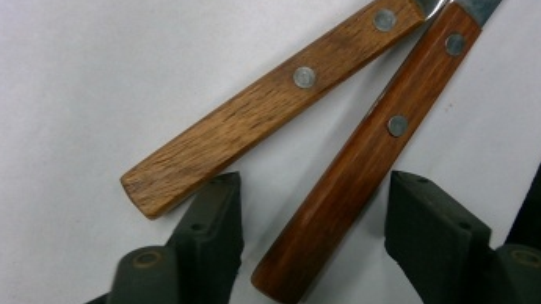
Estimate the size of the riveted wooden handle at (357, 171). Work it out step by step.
Real size ≈ 9.9 cm
Edges: (269, 295), (469, 16)
Size in pixels = √((469 - 269)² + (295 - 16)²) = 343 px
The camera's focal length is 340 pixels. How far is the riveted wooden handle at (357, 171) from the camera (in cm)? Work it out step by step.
Depth = focal length × real size / size in pixels = 340 × 9.9 / 343 = 9.8 cm
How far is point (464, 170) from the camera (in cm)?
10.7
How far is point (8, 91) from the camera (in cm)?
10.3
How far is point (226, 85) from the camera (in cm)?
10.5
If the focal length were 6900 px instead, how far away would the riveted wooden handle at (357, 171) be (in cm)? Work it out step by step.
Depth = focal length × real size / size in pixels = 6900 × 9.9 / 343 = 199.2 cm
